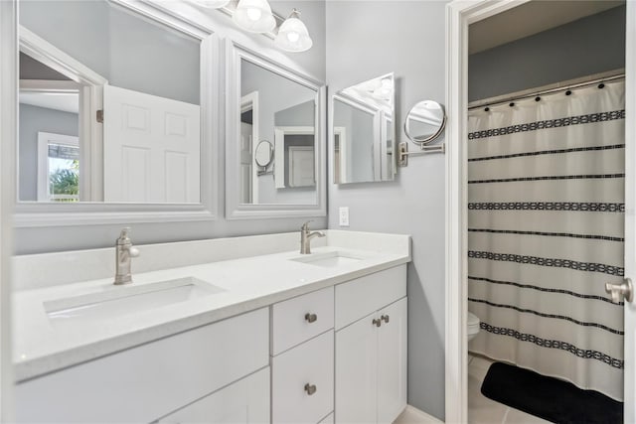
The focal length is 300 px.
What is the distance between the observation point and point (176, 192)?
4.13 feet

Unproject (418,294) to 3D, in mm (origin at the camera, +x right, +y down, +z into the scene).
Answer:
(511, 418, 1528)

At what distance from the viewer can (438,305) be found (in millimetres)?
1461

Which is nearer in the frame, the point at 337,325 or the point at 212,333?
the point at 212,333

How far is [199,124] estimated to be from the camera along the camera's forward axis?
1320mm

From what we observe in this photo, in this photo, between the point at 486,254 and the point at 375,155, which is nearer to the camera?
the point at 375,155

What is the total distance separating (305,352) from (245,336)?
0.85 ft

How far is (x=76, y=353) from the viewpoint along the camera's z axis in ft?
1.82

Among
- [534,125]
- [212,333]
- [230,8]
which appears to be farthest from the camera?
[534,125]

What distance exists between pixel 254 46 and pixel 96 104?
805mm

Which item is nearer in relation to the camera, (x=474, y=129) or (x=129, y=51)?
(x=129, y=51)

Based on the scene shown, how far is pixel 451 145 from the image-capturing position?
1.39m

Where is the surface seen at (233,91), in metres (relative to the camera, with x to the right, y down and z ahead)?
(-0.40, -0.57, 1.43)

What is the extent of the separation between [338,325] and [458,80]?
3.93 feet

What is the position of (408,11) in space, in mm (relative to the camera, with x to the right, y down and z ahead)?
(468, -1032, 1551)

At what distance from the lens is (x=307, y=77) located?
182cm

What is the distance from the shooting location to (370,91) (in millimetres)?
1679

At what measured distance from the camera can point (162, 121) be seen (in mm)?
1222

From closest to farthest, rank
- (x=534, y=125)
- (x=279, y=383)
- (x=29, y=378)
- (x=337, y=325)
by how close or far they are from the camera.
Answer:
1. (x=29, y=378)
2. (x=279, y=383)
3. (x=337, y=325)
4. (x=534, y=125)

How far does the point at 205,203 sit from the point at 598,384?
7.97 feet

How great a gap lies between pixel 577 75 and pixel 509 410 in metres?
2.21

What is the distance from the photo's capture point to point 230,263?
1.32 meters

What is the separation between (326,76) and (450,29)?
78cm
